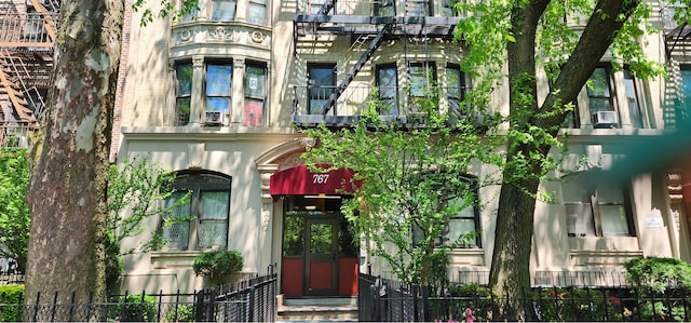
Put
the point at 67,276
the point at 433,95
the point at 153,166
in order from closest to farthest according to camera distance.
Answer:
the point at 67,276 < the point at 433,95 < the point at 153,166

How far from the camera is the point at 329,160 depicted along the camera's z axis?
1030 centimetres

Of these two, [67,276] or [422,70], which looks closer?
[67,276]

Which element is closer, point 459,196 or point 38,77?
point 459,196

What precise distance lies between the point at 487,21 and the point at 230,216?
28.1 feet

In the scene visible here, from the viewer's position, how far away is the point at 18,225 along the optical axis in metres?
9.20

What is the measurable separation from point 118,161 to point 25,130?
4096mm

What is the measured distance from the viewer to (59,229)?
221 inches

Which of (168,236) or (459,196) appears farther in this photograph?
(168,236)

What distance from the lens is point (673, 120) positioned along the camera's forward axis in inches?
539

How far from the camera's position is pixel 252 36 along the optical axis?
547 inches

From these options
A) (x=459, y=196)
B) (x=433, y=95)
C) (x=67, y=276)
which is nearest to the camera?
(x=67, y=276)

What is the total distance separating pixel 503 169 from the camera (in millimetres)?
8023

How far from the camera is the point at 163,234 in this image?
12.6 metres

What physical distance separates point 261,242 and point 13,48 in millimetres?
10736

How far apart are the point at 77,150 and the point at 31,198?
841 millimetres

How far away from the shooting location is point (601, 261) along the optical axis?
1269 centimetres

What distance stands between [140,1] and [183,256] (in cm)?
680

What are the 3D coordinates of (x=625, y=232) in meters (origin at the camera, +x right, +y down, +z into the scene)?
(8.59, 2.18, 13.25)

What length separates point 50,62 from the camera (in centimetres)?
1484

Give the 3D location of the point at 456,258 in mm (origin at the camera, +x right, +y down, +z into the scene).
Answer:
(3259, 2861, 12727)

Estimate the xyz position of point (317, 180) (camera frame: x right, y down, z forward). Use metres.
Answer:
(-0.76, 0.54, 11.98)

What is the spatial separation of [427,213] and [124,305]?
4790 mm
